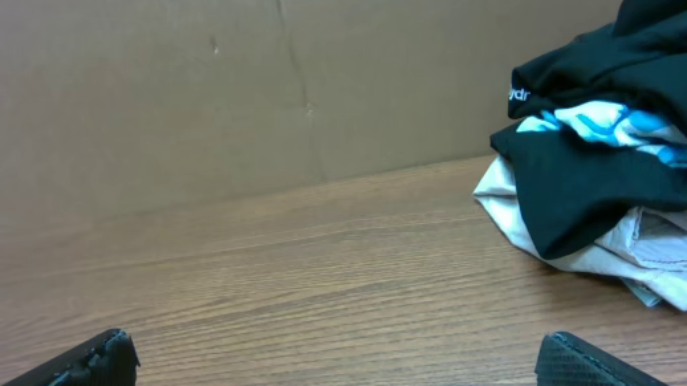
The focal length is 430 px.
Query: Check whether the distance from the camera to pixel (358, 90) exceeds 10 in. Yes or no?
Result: yes
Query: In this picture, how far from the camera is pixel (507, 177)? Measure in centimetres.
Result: Approximately 44.7 cm.
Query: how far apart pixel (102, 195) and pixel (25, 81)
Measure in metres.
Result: That's roughly 0.199 m.
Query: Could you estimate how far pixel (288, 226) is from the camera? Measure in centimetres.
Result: 55.3 cm from the camera.
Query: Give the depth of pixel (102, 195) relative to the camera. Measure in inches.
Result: Depth: 27.5 in.
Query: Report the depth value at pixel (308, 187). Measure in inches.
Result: Roughly 25.6 in from the viewpoint.
